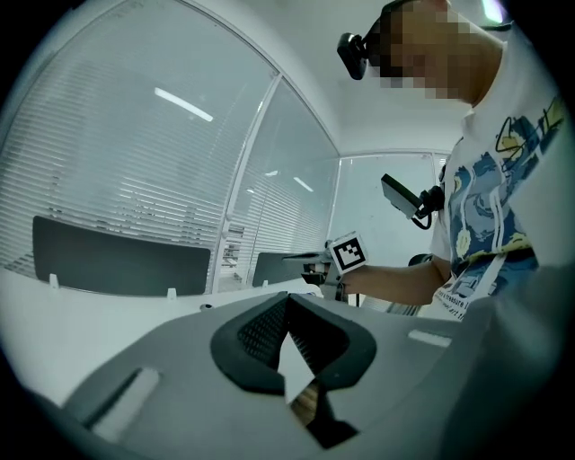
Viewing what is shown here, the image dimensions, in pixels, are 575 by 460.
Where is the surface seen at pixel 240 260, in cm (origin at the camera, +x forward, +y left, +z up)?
(73.6, 26.4, -19.0)

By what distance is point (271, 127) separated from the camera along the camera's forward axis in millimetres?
785

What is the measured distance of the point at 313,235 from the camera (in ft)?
4.321

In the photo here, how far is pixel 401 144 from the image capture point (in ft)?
3.752

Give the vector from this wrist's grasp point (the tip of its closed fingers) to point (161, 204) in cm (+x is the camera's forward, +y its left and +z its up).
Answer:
(31.0, 50.5, 14.2)

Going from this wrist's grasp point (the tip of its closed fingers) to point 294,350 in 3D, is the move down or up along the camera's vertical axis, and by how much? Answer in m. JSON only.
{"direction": "down", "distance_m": 0.381}

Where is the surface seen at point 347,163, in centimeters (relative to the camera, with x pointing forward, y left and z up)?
(154.8, -76.9, 79.9)

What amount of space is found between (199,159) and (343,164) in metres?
1.624

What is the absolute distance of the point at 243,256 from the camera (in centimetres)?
75.1

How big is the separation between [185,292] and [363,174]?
6.115 feet

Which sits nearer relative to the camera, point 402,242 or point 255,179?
point 255,179

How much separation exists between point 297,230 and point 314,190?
1.393 ft

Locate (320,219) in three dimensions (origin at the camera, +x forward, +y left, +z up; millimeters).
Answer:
(1390, -351, 74)

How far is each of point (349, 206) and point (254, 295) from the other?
1.325 metres

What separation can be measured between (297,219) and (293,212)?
85 mm

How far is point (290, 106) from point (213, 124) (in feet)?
2.306

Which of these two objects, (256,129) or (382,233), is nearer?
(256,129)

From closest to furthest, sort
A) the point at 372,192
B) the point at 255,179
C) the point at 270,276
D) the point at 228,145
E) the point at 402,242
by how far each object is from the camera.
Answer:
the point at 228,145 < the point at 255,179 < the point at 270,276 < the point at 402,242 < the point at 372,192

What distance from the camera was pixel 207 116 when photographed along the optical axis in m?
0.483

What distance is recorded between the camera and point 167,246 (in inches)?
17.02

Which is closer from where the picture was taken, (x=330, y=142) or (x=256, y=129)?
(x=256, y=129)

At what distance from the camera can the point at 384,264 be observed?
3.711 ft

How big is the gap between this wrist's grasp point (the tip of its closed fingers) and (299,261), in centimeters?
18.4

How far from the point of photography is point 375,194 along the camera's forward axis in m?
1.293

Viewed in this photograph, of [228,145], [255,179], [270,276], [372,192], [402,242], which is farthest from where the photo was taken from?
[372,192]

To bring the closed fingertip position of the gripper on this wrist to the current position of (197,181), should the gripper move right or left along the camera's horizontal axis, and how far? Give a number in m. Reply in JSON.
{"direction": "left", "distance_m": 0.405}

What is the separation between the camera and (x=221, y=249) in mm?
636
